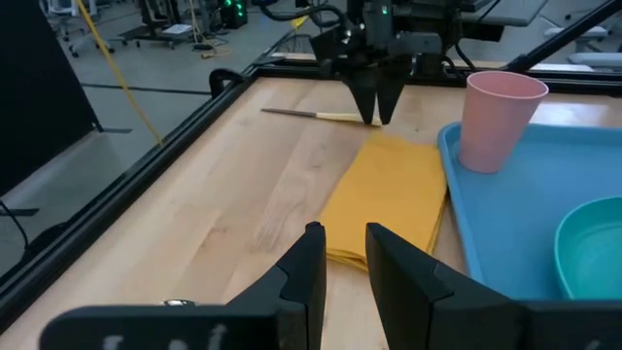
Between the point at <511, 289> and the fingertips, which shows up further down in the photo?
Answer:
The point at <511, 289>
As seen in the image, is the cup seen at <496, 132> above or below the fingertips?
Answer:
Above
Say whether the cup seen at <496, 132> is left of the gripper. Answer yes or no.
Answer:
No
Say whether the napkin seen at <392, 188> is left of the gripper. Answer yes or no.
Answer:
No
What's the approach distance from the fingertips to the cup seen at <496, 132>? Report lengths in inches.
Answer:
10.1 in
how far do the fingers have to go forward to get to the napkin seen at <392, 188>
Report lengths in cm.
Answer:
24.2 cm
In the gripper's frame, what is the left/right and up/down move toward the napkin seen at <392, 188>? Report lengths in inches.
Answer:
3.1 in right and 3.1 in down
